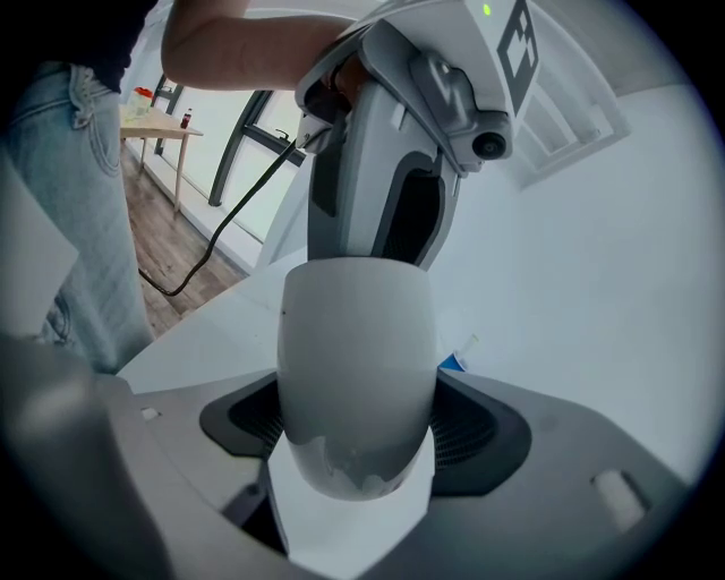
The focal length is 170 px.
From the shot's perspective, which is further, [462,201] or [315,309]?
[462,201]

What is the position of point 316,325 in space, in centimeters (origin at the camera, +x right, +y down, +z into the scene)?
(-1.7, 1.6, 6.5)

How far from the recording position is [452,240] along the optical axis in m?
0.889

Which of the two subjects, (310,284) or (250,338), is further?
(250,338)

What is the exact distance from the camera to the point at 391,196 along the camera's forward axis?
2.50 inches

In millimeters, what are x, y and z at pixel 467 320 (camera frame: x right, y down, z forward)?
(414, 135, 591)

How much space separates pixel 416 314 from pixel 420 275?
0.060ft

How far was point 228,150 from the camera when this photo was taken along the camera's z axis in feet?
3.469

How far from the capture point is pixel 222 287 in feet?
3.552

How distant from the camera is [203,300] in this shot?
917 millimetres

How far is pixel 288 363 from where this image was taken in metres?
0.072

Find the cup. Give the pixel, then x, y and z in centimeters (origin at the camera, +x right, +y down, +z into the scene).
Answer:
(356,339), at (-0.2, 2.0, 6.3)

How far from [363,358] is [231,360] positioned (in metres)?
0.212

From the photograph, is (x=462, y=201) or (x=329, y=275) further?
(x=462, y=201)

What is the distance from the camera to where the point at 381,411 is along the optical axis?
0.062 metres

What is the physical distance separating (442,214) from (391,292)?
68 millimetres

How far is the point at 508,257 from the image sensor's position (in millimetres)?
570

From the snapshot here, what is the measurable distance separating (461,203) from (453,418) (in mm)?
1038
